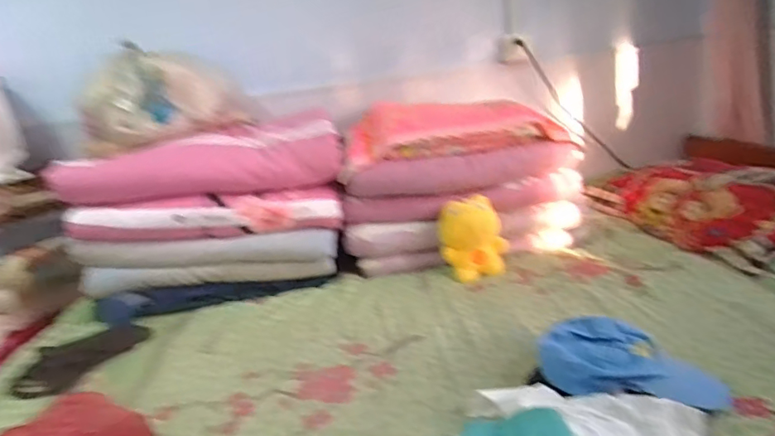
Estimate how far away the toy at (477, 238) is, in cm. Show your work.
Opposite edges: (473, 195), (473, 281)
Actual size ≈ 22.5 cm
Apparent size = 281 - 195 = 86 px
Focal length ≈ 500 px
Distance = focal length × actual size / apparent size = 500 × 22.5 / 86 = 130.8 cm
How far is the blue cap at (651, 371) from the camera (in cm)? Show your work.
Opposite edges: (530, 378), (732, 401)
Actual size ≈ 31.0 cm
Apparent size = √((732 - 530)² + (401 - 378)²) = 203 px
Distance = focal length × actual size / apparent size = 500 × 31.0 / 203 = 76.4 cm
